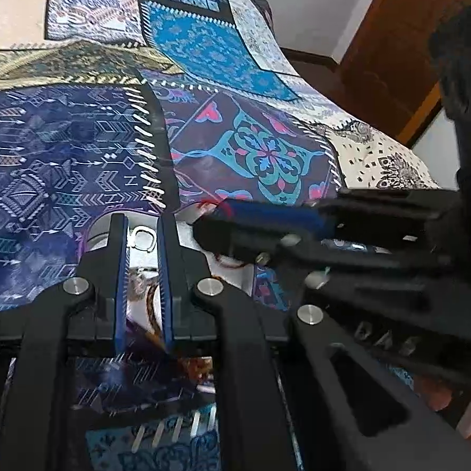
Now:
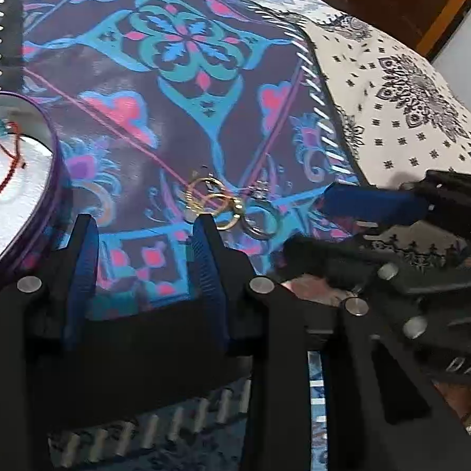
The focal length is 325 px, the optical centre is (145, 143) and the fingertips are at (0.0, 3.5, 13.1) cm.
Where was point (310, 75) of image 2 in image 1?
[335, 175]
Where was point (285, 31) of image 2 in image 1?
[319, 143]
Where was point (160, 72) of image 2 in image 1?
[259, 178]
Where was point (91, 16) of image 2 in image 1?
[212, 134]
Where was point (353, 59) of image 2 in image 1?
[360, 159]
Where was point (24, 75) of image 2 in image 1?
[175, 174]
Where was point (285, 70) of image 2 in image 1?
[322, 174]
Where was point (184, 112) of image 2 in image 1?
[272, 204]
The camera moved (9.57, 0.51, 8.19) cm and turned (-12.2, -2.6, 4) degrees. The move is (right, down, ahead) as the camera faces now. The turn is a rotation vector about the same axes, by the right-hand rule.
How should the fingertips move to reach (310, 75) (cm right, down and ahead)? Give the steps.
Match in image 1: (335, 175)
Lens distortion: too large to triangulate
Estimated depth: about 20.1 cm
Right of the camera: about 11.5 cm
Down from the camera: about -4.7 cm
Offset = (right, down, depth) - fingertips = (11.5, -4.7, 20.1) - (0.0, 3.5, 13.1) = (11.5, -8.2, 7.0) cm
Between the fingers? no
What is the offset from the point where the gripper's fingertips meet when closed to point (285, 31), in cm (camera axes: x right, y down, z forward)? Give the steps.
Match in image 1: (319, 143)
Lens distortion: too large to triangulate
Estimated depth: about 21.2 cm
Right of the camera: about 10.2 cm
Down from the camera: about -8.2 cm
Offset = (right, down, depth) - fingertips = (10.2, -8.2, 21.2) - (0.0, 3.5, 13.1) = (10.2, -11.7, 8.1) cm
Between the fingers? no
